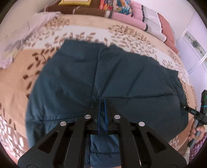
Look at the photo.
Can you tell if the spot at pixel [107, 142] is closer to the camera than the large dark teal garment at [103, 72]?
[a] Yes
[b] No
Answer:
[a] Yes
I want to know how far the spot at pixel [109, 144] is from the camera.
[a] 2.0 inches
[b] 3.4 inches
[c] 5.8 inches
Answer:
[b] 3.4 inches
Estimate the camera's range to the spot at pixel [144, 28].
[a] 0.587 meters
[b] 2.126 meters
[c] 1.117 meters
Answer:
[a] 0.587 meters
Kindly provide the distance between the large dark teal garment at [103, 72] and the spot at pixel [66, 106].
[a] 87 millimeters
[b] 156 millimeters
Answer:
[a] 87 millimeters
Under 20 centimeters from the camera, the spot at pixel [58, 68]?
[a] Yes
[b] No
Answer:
[a] Yes
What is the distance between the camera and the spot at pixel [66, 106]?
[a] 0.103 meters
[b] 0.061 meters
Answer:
[a] 0.103 meters
